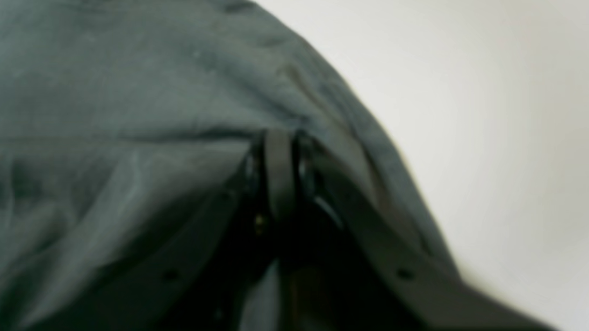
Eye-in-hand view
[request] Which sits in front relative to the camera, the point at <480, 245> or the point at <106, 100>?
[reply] The point at <480, 245>
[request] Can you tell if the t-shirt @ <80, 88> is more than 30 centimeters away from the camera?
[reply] No
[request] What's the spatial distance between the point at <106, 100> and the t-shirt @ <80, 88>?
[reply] 1.5 centimeters
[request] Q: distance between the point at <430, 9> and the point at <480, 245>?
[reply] 9.6 centimeters
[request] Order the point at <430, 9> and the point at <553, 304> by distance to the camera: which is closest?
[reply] The point at <553, 304>
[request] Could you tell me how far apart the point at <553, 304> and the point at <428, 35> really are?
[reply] 10.8 centimeters
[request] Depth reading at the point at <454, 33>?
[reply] 11.9 centimeters
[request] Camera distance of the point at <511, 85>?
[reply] 11.1 centimeters
